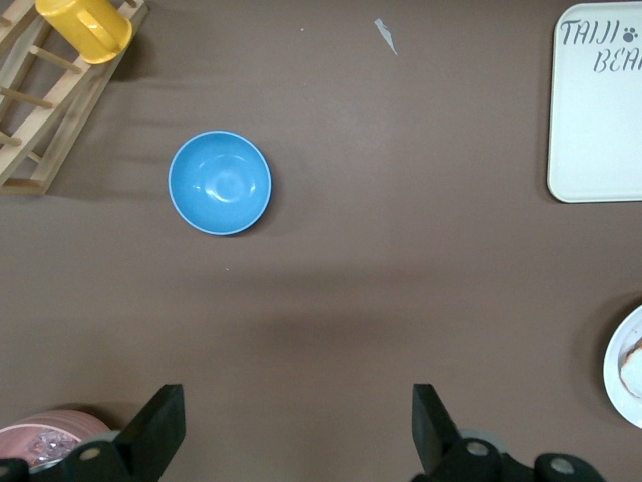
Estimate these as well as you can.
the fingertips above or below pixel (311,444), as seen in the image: above
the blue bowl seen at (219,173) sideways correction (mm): left by 136
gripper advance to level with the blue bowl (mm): 388
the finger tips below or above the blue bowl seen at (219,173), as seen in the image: below
